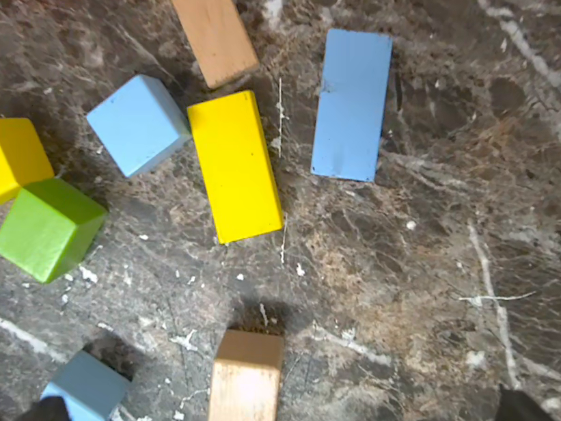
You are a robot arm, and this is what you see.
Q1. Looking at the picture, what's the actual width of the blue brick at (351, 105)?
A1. 29 millimeters

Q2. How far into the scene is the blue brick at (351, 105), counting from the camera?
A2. 201 millimeters

